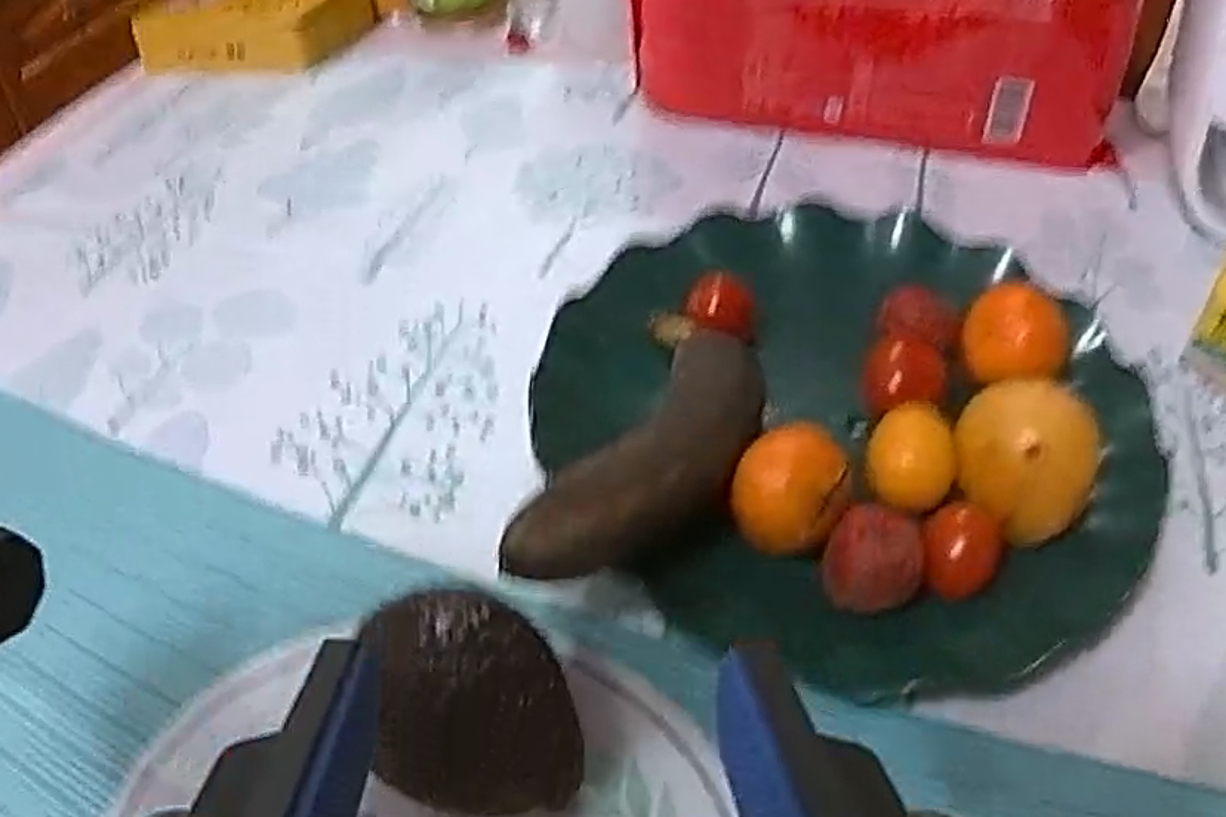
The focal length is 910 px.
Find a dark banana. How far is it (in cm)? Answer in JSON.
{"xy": [647, 468], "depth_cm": 26.6}
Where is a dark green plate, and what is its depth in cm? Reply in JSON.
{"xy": [840, 668], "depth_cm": 24.8}
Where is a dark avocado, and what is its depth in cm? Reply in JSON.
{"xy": [477, 700], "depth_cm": 21.6}
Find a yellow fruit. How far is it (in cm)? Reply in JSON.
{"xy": [1028, 456], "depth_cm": 26.0}
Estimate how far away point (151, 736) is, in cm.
26.7
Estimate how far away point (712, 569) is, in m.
0.284
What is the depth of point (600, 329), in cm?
35.9
